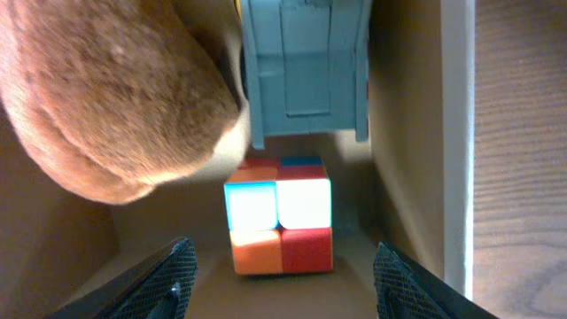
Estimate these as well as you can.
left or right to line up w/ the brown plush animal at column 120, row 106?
Left.
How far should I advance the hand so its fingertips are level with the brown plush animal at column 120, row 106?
24 millimetres.
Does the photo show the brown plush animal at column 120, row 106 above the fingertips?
Yes.
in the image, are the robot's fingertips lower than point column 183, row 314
No.
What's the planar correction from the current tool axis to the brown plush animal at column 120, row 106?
55 millimetres left and 46 millimetres up.
